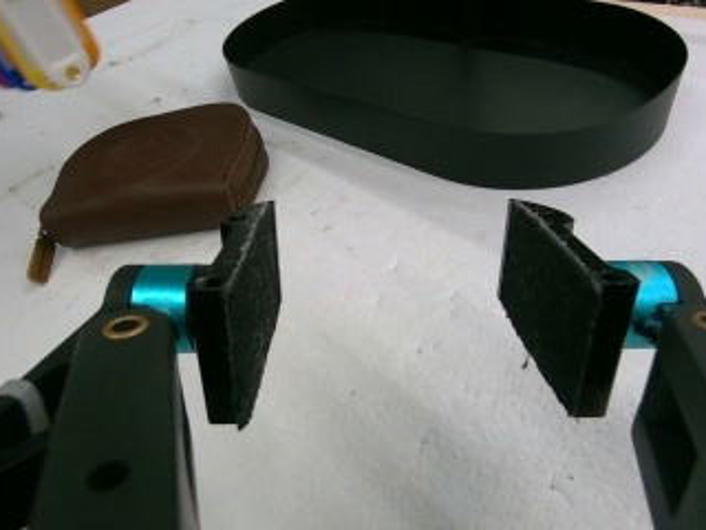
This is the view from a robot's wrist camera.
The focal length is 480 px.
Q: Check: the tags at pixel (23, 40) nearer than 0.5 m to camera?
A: yes
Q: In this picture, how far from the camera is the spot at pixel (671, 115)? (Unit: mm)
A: roughly 242 mm
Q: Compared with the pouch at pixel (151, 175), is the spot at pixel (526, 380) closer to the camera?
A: yes
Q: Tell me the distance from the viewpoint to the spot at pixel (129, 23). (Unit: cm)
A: roughly 52.7 cm
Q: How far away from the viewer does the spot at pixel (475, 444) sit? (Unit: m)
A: roughly 0.144 m
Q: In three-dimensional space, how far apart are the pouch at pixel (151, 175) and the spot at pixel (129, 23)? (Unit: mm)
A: roughly 398 mm
